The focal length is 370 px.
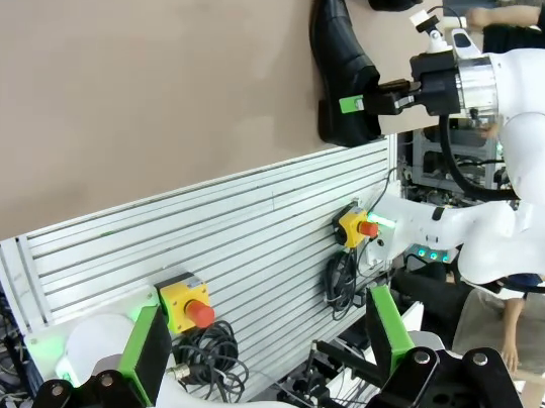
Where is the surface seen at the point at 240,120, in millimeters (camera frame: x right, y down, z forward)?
(-43, -112, 485)

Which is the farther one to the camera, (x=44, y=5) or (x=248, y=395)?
(x=248, y=395)

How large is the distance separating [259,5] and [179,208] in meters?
0.349

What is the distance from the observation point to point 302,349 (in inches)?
37.19

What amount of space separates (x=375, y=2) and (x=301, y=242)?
552mm

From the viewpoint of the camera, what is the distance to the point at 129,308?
566 mm

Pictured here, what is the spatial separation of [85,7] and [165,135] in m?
0.177

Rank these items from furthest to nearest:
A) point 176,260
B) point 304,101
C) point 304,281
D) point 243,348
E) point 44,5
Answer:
point 304,281, point 243,348, point 176,260, point 304,101, point 44,5

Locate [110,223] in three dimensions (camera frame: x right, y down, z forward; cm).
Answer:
(-24.7, 3.0, 52.5)

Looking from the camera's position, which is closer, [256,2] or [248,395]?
[256,2]

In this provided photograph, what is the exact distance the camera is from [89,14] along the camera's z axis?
0.315 meters

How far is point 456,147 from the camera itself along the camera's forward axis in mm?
2467

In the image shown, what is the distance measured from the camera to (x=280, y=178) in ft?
2.498

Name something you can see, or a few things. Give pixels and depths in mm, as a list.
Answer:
- held shoe [339,49]: 524 mm

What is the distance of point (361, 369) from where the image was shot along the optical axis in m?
0.692

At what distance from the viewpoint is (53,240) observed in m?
0.463

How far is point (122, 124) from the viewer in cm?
37.3

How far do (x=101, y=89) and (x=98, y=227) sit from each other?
0.798 ft
